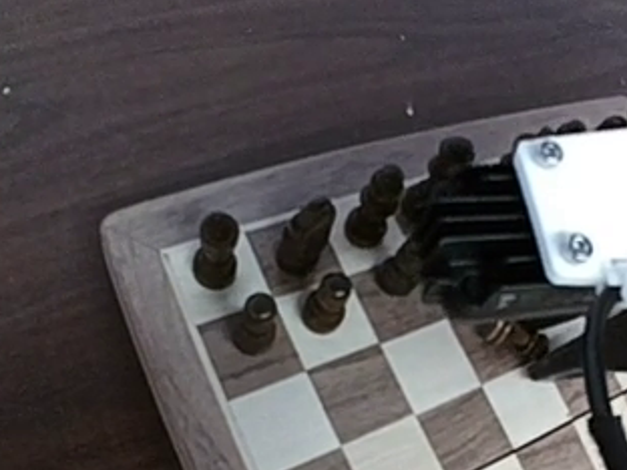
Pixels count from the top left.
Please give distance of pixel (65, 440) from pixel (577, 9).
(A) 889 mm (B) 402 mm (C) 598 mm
(B) 402 mm
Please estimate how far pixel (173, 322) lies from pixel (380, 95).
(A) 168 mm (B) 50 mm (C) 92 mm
(A) 168 mm
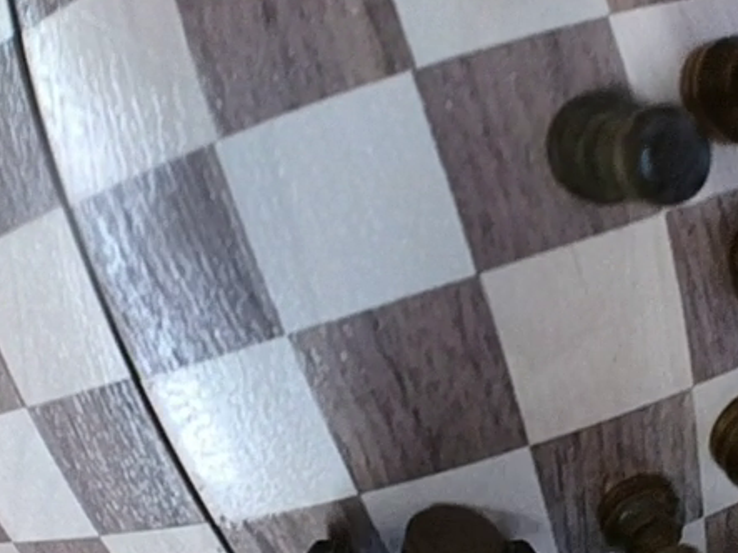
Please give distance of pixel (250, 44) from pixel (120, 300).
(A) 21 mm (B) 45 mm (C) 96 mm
(B) 45 mm
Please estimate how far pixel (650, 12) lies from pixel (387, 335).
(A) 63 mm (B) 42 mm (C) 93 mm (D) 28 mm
(A) 63 mm
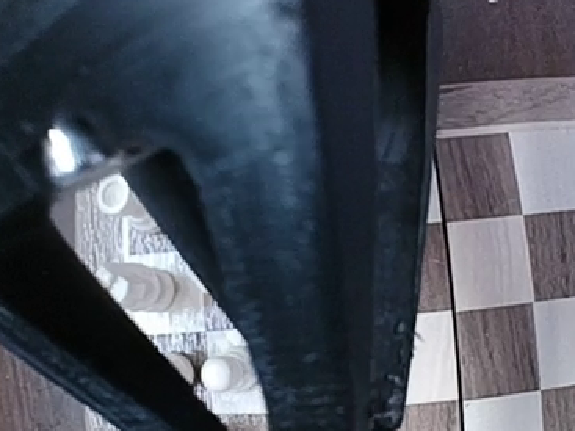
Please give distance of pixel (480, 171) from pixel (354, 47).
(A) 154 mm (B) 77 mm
(A) 154 mm
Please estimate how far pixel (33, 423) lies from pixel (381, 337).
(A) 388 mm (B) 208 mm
(B) 208 mm
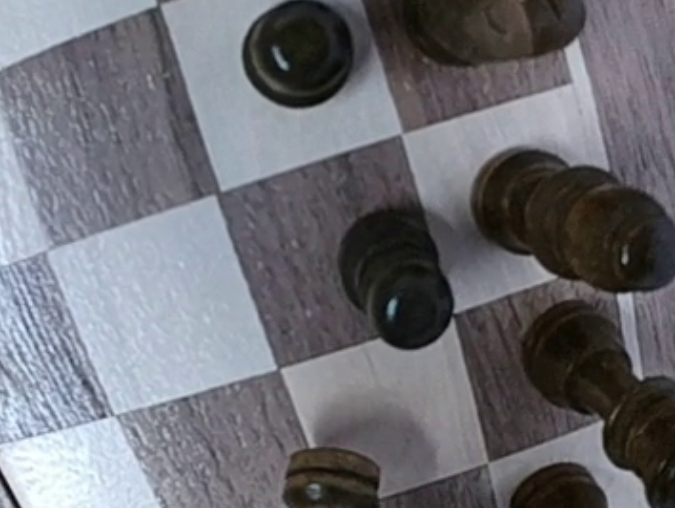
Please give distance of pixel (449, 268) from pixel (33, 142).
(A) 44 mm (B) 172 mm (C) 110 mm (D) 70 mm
(D) 70 mm
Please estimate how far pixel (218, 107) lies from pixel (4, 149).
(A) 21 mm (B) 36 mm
(B) 36 mm
